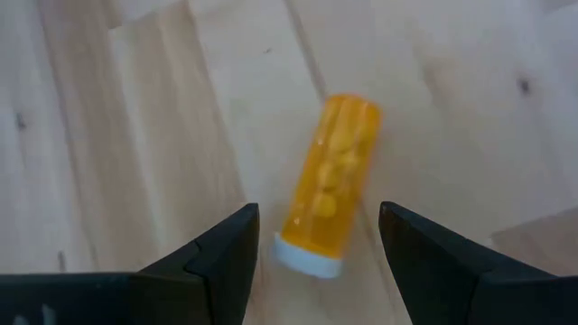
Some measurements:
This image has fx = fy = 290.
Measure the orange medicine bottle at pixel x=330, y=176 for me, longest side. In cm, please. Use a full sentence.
The estimated length of the orange medicine bottle at pixel x=330, y=176 is 7.0 cm.
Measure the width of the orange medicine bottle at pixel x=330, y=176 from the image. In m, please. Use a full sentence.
From the image, the width of the orange medicine bottle at pixel x=330, y=176 is estimated at 0.024 m.
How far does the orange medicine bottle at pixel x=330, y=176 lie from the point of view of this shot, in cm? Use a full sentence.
The distance from the camera to the orange medicine bottle at pixel x=330, y=176 is 11.0 cm.
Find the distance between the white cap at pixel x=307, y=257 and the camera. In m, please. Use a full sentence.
In this image, the depth of the white cap at pixel x=307, y=257 is roughly 0.105 m.
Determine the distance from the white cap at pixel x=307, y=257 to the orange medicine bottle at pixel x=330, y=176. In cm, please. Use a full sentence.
The straight-line distance between the white cap at pixel x=307, y=257 and the orange medicine bottle at pixel x=330, y=176 is 3.1 cm.
